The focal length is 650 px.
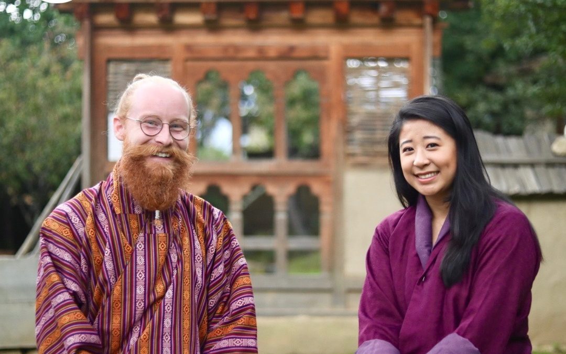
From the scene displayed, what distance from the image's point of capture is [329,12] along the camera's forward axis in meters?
7.29

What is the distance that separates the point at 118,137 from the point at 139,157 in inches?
8.3

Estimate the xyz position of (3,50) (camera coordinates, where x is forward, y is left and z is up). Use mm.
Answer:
(11914, 5150, 2336)

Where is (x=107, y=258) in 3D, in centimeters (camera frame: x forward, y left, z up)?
(254, 69, -32)

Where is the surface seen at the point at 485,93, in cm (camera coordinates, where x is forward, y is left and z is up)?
(1332, -417, 172)

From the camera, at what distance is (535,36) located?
6.46 metres

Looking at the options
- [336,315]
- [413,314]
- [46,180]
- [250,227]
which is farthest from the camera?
[250,227]

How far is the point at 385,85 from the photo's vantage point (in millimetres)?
7273

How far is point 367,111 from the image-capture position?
7.29 metres

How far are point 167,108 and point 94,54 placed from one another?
5110mm

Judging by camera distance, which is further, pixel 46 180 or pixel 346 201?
pixel 46 180

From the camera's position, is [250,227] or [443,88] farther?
[250,227]

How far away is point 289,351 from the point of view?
6.88 m

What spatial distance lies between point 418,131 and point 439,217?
1.31 feet

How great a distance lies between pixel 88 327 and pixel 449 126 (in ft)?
5.26

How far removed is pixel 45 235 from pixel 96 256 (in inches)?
8.4

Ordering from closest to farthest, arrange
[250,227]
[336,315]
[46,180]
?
[336,315], [46,180], [250,227]

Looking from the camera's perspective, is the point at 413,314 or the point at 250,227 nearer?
the point at 413,314

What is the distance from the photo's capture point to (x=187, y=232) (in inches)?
107

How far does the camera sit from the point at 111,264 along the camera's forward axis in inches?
100.0

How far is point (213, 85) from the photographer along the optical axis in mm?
17656

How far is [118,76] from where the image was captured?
24.2 ft

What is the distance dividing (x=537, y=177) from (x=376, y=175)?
172 centimetres
